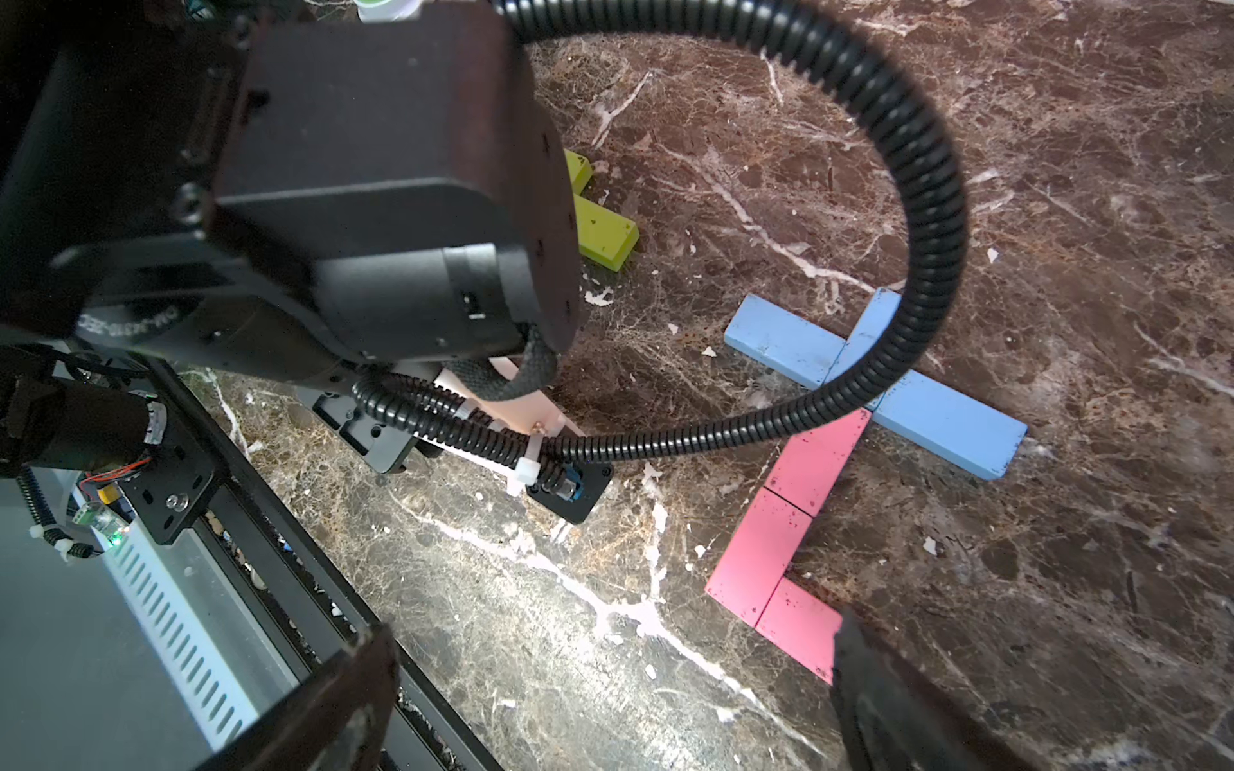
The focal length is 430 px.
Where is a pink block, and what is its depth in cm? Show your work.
Position in the image: (799, 622)
Edge pixels: (789, 655), (825, 603)
Span in the image = sqrt((825 - 789)**2 + (655 - 603)**2) = 63 px
True span ~ 2.9 cm
Depth = focal length * true span / span in the image = 430 * 2.9 / 63 = 19.8 cm
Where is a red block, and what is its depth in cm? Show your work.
Position in the image: (773, 525)
Edge pixels: (729, 608), (786, 503)
Span in the image = sqrt((786 - 729)**2 + (608 - 503)**2) = 119 px
True span ~ 5.9 cm
Depth = focal length * true span / span in the image = 430 * 5.9 / 119 = 21.3 cm
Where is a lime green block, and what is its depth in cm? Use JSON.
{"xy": [606, 231], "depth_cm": 29.5}
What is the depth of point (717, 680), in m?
0.229
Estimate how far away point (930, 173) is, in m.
0.073
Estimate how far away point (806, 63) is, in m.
0.074
